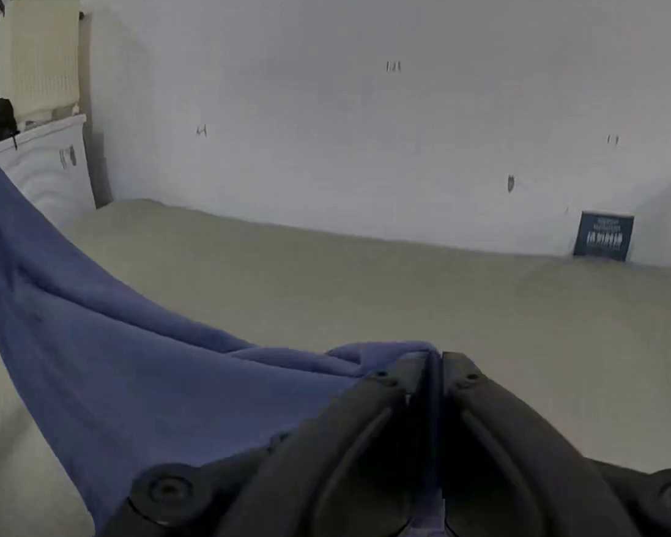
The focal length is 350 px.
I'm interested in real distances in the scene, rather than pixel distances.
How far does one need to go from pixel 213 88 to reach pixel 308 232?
54.3 centimetres

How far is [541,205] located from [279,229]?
761mm

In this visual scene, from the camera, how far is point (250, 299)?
73.7cm

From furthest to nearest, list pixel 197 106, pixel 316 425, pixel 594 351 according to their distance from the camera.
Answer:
pixel 197 106, pixel 594 351, pixel 316 425

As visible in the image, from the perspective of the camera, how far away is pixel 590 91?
612 mm

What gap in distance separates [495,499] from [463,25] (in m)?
0.904

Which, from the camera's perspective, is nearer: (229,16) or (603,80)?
(603,80)

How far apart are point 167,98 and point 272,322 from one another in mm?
900

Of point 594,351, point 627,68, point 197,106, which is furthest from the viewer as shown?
point 197,106

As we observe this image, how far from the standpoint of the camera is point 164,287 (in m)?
0.773

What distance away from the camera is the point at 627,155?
648mm

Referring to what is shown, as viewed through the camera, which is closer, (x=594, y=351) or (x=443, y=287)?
(x=594, y=351)

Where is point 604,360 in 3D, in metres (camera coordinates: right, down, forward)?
(0.450, 0.187, 0.472)

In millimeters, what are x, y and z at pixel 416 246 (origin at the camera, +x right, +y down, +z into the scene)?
(217, -57, 917)

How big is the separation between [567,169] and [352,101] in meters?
0.609

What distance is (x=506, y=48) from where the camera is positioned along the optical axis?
0.642 m

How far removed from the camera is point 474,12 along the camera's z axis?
2.052 ft

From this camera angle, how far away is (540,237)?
849 millimetres

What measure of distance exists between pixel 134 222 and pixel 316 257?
0.685 metres

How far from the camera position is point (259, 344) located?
0.618 meters

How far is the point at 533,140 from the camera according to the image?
0.731 m

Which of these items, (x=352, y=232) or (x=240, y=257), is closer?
(x=240, y=257)

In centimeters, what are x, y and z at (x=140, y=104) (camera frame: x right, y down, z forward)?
(-77.4, -55.0, 110.7)
